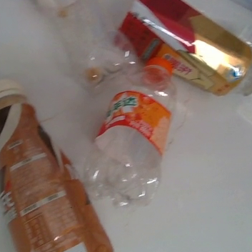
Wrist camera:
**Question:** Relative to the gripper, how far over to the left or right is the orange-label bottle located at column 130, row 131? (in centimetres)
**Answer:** Right: 1.4 cm.

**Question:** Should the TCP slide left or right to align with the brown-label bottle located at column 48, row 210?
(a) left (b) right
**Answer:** (a) left

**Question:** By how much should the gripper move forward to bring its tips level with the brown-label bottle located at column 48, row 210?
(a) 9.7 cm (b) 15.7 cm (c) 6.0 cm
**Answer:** (c) 6.0 cm

